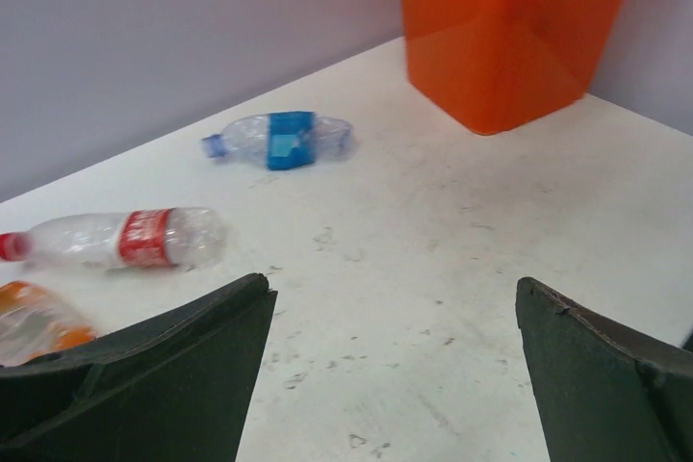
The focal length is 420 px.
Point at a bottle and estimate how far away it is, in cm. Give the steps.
Position in the image: (171, 236)
Endpoints: (112, 214), (113, 268)
Size in the image = sqrt((113 - 112)^2 + (268 - 214)^2) = 54 px
Physical size: about 6.0 cm
Distance from the camera = focal length * physical size / size in the image = 420 * 6.0 / 54 = 46.7 cm
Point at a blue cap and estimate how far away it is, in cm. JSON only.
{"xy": [214, 146], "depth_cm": 57.1}
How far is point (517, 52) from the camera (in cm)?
52.8
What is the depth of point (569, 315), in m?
0.10
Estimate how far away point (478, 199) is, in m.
0.53
